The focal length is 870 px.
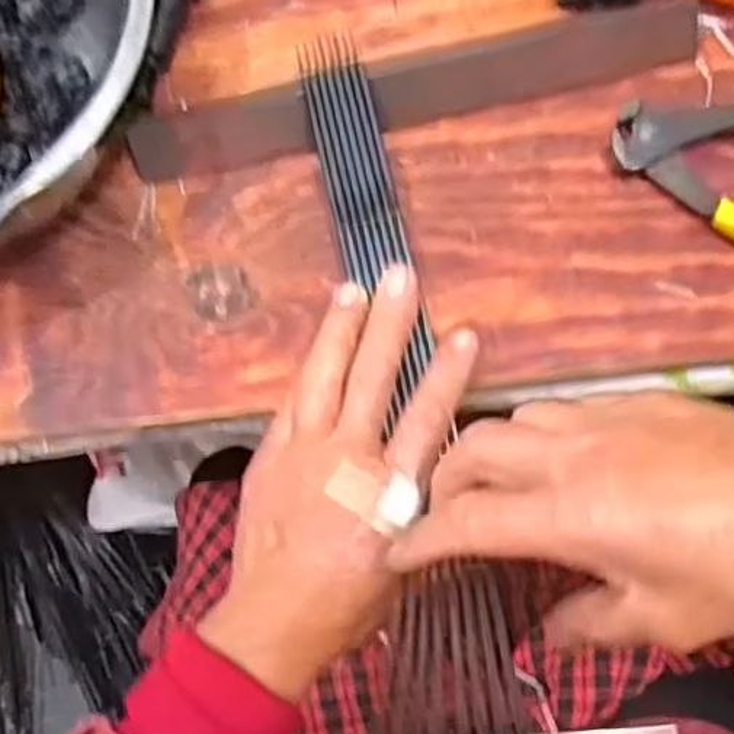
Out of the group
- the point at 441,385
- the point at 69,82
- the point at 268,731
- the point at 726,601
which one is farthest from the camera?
the point at 69,82

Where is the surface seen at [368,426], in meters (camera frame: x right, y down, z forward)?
(0.001, 0.028, 0.378)

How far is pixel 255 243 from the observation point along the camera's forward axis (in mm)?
437

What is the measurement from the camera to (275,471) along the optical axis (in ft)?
1.240

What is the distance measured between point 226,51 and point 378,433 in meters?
0.210

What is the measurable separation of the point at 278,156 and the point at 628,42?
0.175 m

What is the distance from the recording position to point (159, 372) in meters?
0.421

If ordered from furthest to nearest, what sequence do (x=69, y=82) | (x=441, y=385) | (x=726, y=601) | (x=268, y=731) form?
1. (x=69, y=82)
2. (x=441, y=385)
3. (x=268, y=731)
4. (x=726, y=601)

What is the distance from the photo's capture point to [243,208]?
44.1 cm

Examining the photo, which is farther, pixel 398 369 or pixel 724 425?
pixel 398 369

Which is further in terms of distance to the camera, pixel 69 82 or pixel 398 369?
pixel 69 82

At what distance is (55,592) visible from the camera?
1109 mm

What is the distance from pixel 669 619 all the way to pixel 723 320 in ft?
0.603

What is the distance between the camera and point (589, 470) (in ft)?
0.925

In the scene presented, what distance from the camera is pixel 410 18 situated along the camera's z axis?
46.4cm

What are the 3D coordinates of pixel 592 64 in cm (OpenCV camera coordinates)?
(11.0, -13.9, 45.1)

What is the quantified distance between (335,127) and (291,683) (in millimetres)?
251

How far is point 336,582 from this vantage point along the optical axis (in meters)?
0.351

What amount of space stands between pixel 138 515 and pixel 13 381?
2.215ft

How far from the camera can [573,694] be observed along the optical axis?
1.581ft

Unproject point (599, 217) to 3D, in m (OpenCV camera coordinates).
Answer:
(0.111, -0.066, 0.428)

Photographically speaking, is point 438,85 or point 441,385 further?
point 438,85

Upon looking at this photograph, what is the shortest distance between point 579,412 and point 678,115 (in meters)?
0.180
